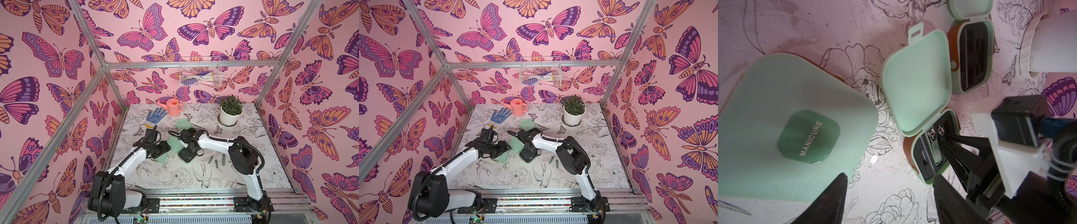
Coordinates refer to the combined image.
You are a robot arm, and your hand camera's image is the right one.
What offset, measured in the gripper's frame, separates the fingertips from the closed case seen at <776, 93>? left by 8.2 cm; up by 5.7 cm; forward by 2.3 cm
